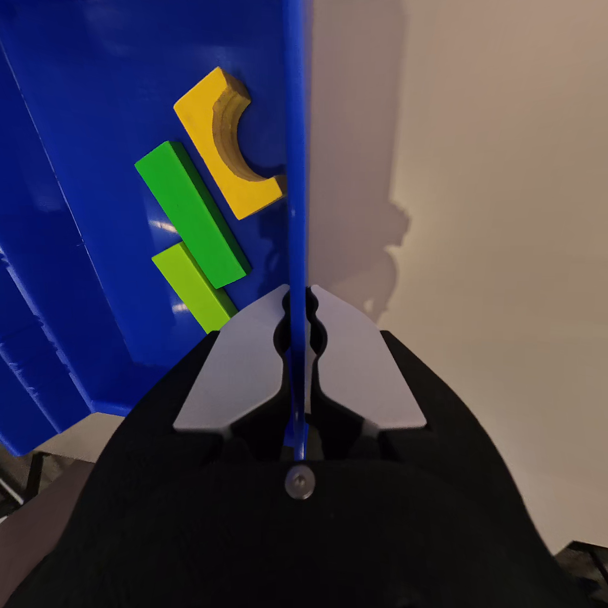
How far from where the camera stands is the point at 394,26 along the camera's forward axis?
0.121 metres

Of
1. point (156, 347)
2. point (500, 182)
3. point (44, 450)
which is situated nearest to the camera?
point (500, 182)

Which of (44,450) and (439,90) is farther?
(44,450)

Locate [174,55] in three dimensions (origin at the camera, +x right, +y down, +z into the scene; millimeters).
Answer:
(-69, -132, 136)

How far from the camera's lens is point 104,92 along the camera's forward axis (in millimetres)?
151

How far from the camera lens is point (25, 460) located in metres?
2.233

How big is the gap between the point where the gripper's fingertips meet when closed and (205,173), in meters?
0.095

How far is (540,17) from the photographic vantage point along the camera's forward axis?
0.112 meters

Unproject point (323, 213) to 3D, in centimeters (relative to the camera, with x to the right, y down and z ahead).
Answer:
(1.2, -5.9, 16.6)

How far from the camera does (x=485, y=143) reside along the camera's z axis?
0.445ft

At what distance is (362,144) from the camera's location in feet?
0.472

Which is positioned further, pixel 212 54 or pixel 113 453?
pixel 212 54

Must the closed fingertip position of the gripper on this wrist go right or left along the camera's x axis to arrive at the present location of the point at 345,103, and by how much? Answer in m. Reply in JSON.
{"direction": "right", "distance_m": 0.024}

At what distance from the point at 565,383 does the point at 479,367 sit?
0.202 feet

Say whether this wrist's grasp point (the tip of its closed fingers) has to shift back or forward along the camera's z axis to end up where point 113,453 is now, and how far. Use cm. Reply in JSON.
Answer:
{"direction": "back", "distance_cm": 8.7}

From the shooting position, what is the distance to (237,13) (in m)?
0.124

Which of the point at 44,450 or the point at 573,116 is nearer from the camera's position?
the point at 573,116

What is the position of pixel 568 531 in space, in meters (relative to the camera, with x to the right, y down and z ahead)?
(0.290, 0.250, 0.280)

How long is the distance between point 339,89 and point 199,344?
146 millimetres

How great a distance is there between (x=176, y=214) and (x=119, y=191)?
0.182 ft

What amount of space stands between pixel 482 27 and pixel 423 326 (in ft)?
0.534

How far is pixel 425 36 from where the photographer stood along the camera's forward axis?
121 mm

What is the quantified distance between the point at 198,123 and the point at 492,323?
0.221 m

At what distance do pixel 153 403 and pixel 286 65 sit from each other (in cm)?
9.9

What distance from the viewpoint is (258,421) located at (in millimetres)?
68

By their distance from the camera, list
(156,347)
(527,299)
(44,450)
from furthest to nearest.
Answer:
(44,450)
(156,347)
(527,299)

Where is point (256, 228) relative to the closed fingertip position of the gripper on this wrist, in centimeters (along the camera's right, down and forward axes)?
(-3.0, -4.3, 2.4)
